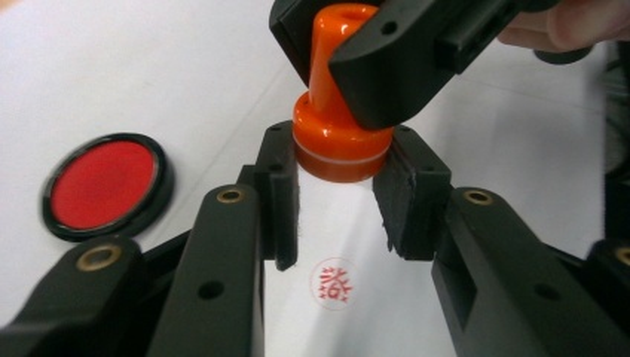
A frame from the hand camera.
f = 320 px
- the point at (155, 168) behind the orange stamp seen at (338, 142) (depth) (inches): 3.7
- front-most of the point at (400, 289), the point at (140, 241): point at (400, 289)
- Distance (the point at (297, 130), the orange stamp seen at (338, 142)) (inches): 0.4
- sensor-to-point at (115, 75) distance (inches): 9.6
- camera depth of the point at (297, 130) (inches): 3.3
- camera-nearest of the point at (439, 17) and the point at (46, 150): point at (439, 17)
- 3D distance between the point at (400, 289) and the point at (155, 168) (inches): 5.6
